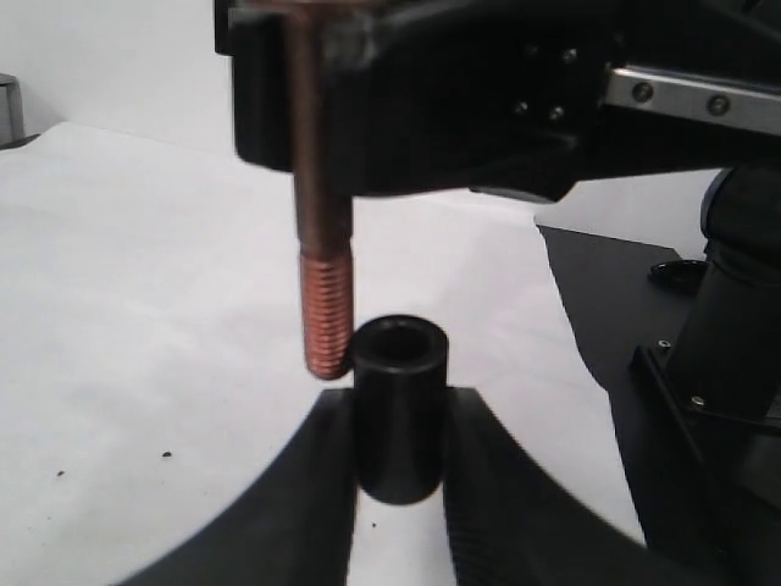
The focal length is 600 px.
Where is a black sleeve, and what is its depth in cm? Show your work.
Pixel: (399, 421)
Opposite edges: (399, 315), (399, 504)
Apparent span = 504 − 315 = 189 px
True span ≈ 3.5 cm
Distance from the camera = focal length × true span ÷ apparent span = 600 × 3.5 ÷ 189 = 11.1 cm
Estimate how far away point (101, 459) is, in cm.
28.1
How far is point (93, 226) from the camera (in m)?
0.496
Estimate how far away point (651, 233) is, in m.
0.678
